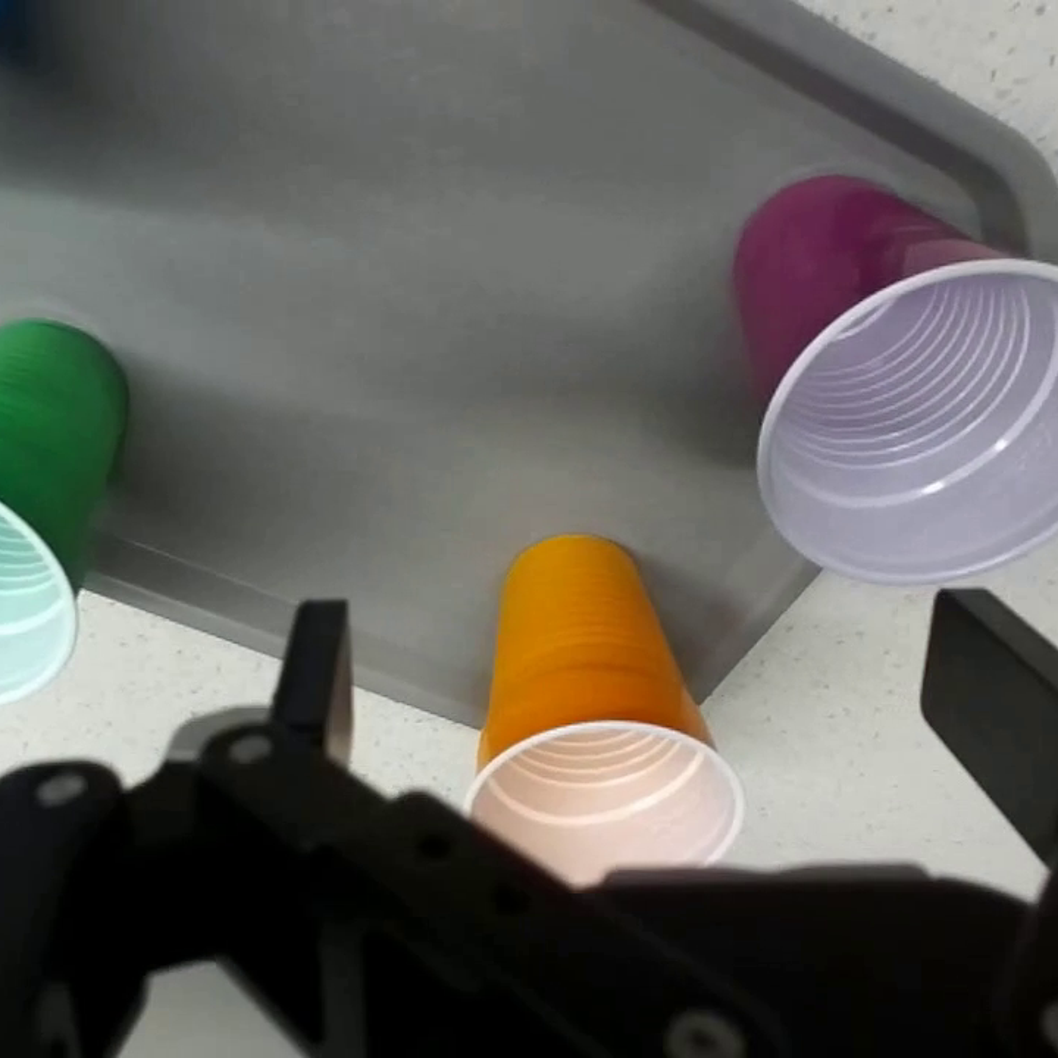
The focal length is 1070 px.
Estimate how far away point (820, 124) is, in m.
0.338
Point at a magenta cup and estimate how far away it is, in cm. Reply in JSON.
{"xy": [947, 357], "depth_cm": 34.3}
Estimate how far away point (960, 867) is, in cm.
56.0
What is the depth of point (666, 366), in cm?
38.9
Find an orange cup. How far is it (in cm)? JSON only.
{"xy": [607, 788], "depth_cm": 40.7}
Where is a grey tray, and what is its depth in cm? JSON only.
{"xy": [378, 207], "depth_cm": 35.7}
